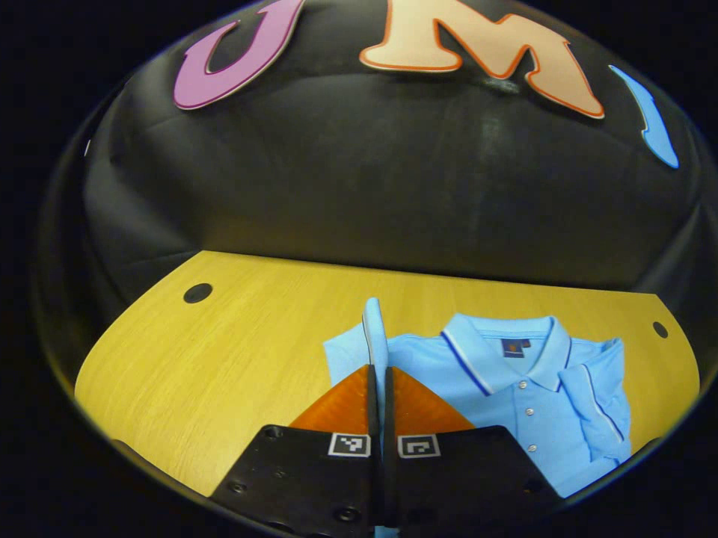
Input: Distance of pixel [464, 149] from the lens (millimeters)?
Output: 220 millimeters.
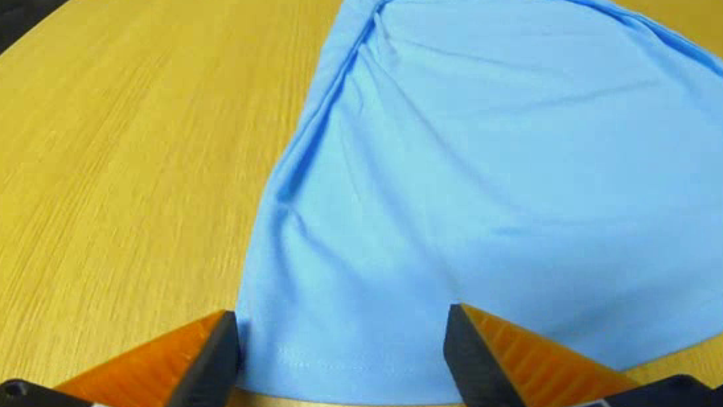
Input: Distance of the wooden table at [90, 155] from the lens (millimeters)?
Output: 233 millimeters.
